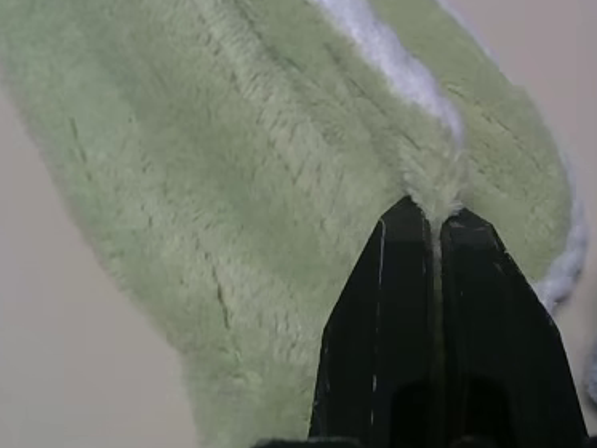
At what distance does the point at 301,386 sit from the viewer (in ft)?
0.453

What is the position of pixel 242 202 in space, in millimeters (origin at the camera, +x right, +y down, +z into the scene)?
(-13, -5, 153)

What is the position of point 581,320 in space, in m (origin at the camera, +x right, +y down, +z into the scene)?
(0.074, 0.026, 0.159)

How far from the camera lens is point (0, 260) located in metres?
0.155

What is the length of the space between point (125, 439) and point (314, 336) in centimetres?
4.7

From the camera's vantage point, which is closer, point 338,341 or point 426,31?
point 338,341

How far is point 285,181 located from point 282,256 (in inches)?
0.72

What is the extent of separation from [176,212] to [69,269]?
1.14 inches

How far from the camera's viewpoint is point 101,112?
0.161 metres

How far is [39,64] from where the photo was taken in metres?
0.164

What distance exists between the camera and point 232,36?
0.163 m

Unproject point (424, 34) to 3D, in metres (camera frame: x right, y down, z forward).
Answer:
(0.036, -0.053, 0.170)

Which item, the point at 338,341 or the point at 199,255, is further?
the point at 199,255

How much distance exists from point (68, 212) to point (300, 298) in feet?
0.196

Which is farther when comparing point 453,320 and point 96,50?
point 96,50

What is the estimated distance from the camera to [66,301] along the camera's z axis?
154 mm

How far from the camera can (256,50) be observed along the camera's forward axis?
0.162 m

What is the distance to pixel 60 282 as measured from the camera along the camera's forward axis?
0.155m

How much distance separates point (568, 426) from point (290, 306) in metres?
0.078

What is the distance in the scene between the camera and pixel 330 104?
15.6cm

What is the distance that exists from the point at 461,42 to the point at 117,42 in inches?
3.66
